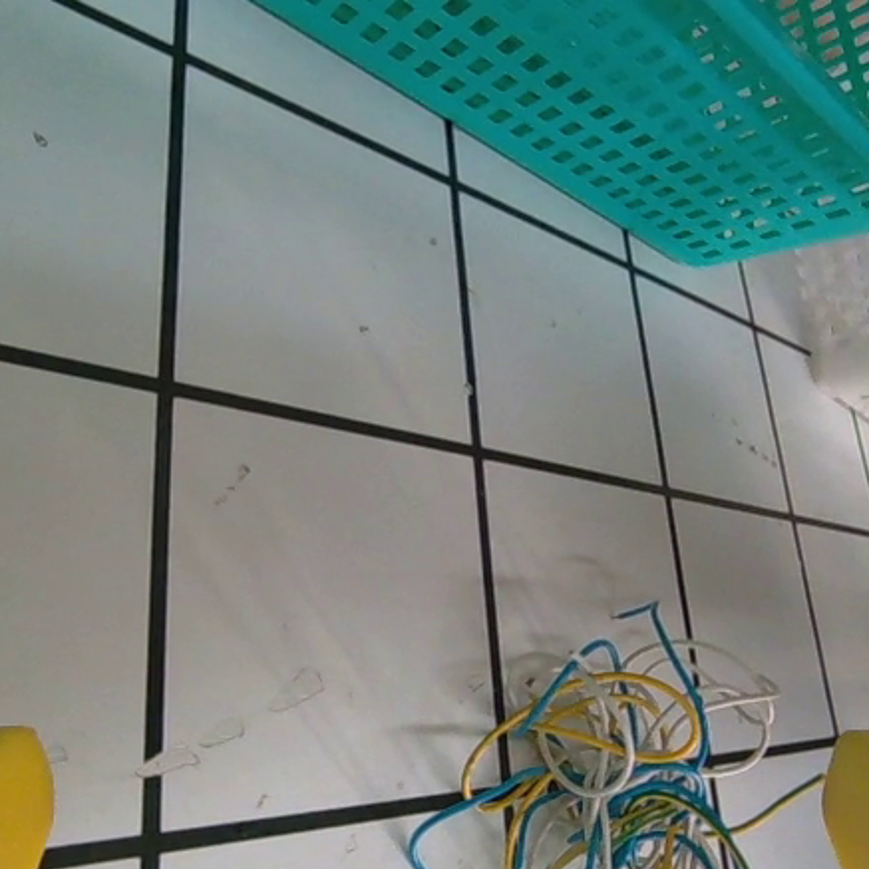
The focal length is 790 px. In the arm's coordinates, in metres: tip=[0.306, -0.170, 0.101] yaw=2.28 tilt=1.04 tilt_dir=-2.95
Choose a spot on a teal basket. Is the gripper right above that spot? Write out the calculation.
Teal basket: at (734, 130)
Going straight down, the gripper lands at: (143, 779)
Gap right in the picture ≈ 0.139 m
Gap up in the picture ≈ 0.201 m
Picture right, in the arm's axes = (cos(yaw), sin(yaw)) = (cos(2.28), sin(2.28)) = (-0.651, 0.759)
Picture up, in the arm's axes = (-sin(yaw), cos(yaw)) = (-0.759, -0.651)
Move = gap right * picture right + gap up * picture up = 0.139 * (-0.651, 0.759) + 0.201 * (-0.759, -0.651) = (-0.243, -0.025) m
New position = tip + move = (0.306, -0.170) + (-0.243, -0.025) = (0.063, -0.195) m
Length of the move = sqrt((-0.243)^2 + (-0.025)^2) = 0.244 m
Lined up (within 0.02 m)? 0.244 >= 0.02, so no
